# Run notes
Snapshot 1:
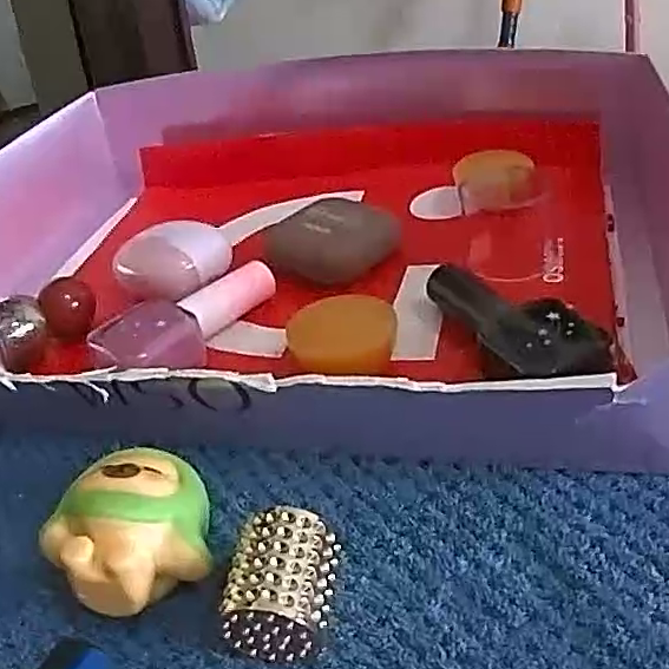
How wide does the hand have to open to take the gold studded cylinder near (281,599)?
Something like 2.5 cm.

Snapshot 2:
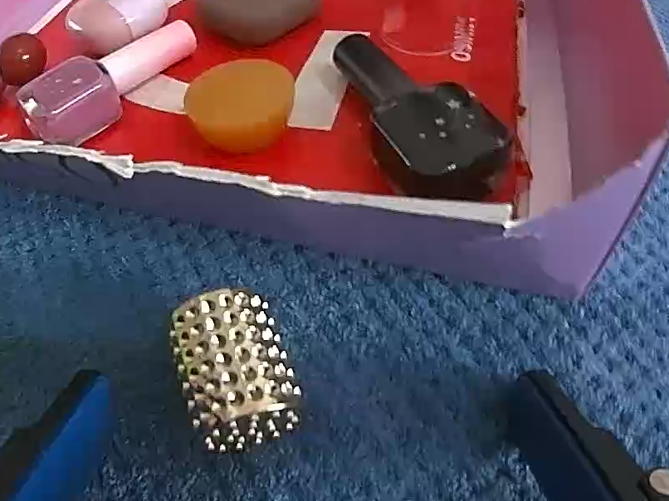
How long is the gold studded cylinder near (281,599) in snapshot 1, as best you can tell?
That's around 3.8 cm.

